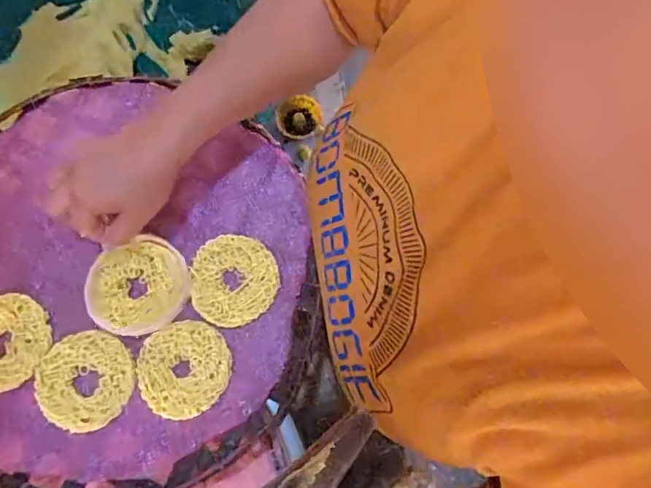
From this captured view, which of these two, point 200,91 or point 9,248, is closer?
point 200,91

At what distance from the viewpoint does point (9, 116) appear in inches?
18.91

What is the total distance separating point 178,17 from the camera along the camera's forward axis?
0.696 m

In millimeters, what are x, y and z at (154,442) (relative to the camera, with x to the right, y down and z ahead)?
(-145, 168, 416)

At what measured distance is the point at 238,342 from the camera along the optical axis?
430mm

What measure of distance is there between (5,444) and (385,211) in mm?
375

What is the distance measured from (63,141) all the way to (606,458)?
49.6cm

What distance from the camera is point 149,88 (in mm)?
477

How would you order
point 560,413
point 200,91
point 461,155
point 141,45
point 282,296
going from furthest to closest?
point 141,45 → point 282,296 → point 200,91 → point 461,155 → point 560,413

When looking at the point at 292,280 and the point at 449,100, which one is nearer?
the point at 449,100

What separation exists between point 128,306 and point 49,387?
91 millimetres

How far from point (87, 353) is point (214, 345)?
11.0cm

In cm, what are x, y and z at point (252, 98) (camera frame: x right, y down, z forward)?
(-6.1, -12.0, 40.5)

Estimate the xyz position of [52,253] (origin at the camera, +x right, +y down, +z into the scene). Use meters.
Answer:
(-0.251, 0.009, 0.451)

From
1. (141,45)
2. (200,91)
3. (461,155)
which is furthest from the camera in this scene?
(141,45)

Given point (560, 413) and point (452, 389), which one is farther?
point (452, 389)

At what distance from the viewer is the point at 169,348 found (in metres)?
0.424

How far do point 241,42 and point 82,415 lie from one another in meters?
0.333

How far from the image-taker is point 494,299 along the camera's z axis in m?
0.237

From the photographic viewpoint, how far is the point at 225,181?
458 millimetres

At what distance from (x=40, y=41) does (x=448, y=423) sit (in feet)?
2.380

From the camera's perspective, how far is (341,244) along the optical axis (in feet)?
1.129

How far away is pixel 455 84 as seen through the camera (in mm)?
254
